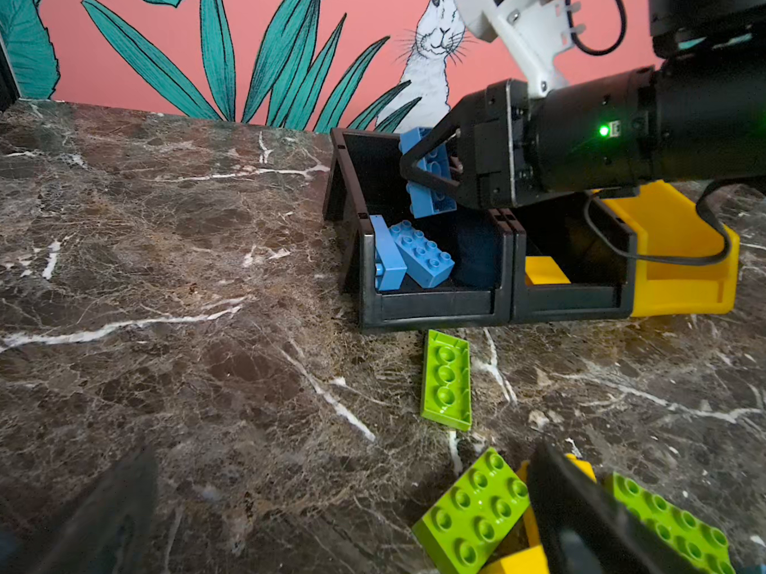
<question>So how far away from us is the green brick seen at <474, 516> in this picture?</question>
<answer>Approximately 20.2 cm</answer>
<question>What's the span of the green brick seen at <474, 516> along its longest direction?</question>
<answer>Approximately 6.4 cm</answer>
<question>From this vantage point, how far off is the outer black bin seen at <376, 185>?</question>
<answer>Approximately 39.9 cm</answer>
